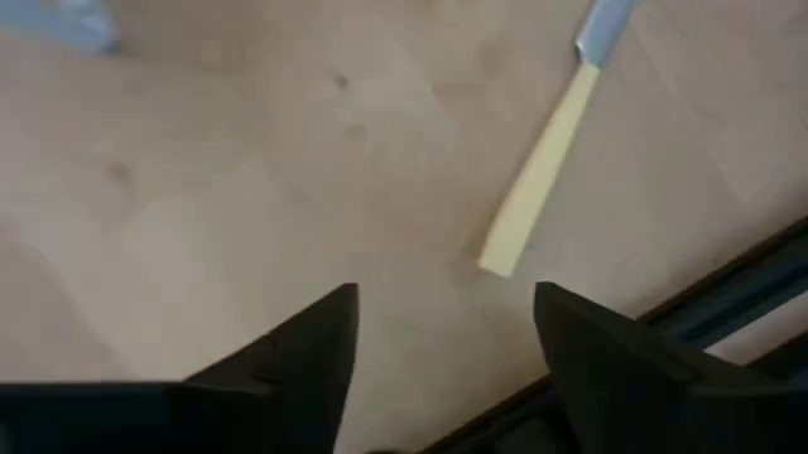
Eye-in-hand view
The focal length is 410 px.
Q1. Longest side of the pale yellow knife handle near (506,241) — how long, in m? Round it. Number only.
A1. 0.12

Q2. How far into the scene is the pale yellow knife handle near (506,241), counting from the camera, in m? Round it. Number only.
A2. 0.22

